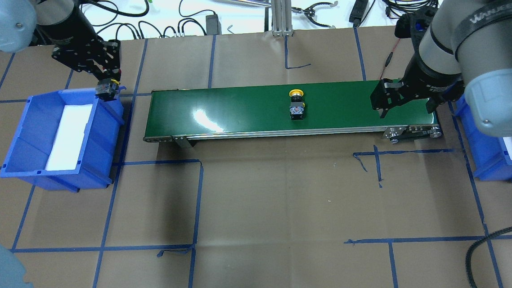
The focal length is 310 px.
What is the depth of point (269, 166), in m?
0.88
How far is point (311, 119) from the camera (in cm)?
85.5
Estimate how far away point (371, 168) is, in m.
0.86
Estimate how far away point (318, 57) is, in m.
1.03
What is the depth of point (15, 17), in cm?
38.4
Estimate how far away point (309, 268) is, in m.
0.76
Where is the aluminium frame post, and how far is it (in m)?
(281, 9), 0.971 m
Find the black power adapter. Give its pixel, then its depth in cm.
(359, 8), 119.7 cm
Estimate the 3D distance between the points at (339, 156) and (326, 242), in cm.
24.2
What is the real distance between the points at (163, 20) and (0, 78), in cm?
58.5
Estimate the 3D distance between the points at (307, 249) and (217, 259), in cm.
22.3
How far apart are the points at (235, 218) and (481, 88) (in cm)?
64.5
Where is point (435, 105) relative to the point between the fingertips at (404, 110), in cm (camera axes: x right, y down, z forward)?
4.2, -0.5, -3.6
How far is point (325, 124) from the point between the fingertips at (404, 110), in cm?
26.1
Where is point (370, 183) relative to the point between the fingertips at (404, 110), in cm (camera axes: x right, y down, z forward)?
-0.2, 15.6, 23.1
